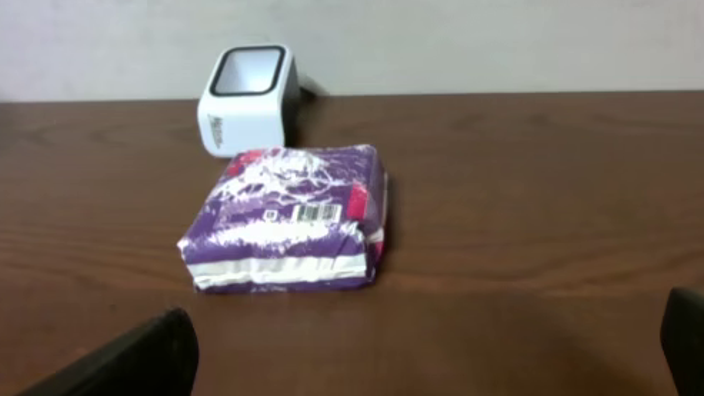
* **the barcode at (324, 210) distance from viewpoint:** 0.312 m
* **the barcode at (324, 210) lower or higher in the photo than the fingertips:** higher
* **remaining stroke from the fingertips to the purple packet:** 0.186 m
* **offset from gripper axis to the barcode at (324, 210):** left by 0.063 m, down by 0.083 m
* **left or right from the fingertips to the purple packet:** left
